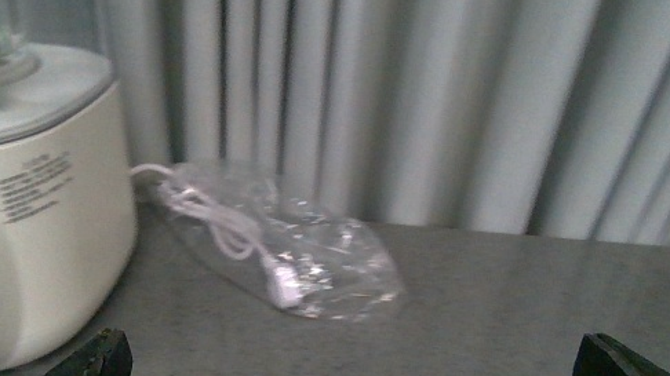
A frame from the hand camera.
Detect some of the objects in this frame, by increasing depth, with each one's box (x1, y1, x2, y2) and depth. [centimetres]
1. clear plastic bag: [156, 161, 404, 321]; 44.1 cm
2. white power cord: [131, 164, 303, 309]; 49.2 cm

